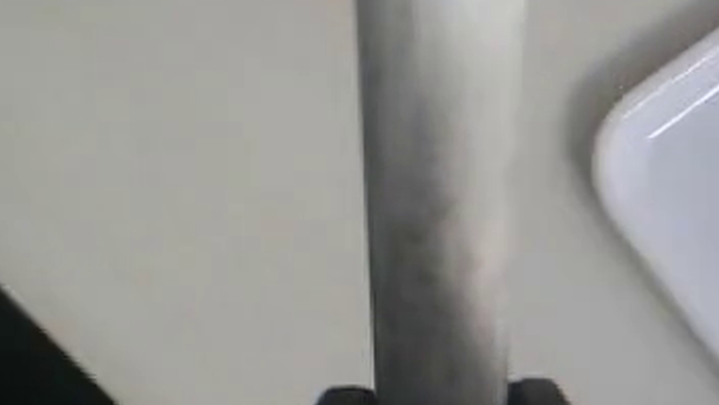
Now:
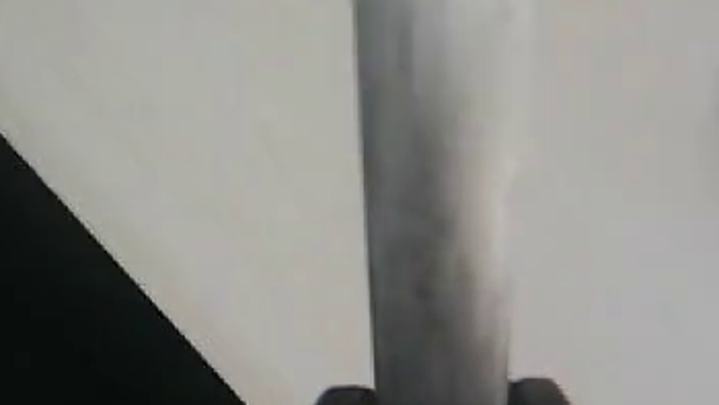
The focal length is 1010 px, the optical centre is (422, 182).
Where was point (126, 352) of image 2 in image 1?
out of view
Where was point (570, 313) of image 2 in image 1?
hidden
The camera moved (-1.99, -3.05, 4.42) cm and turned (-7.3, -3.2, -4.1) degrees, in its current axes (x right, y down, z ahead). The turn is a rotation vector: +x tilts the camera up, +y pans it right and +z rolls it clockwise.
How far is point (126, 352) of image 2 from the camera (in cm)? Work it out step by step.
In image 1: out of view, so can't triangulate
Estimated depth ~ 32.8 cm
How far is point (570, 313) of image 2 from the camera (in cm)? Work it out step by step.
In image 1: hidden, so can't triangulate
Estimated depth ~ 30.9 cm
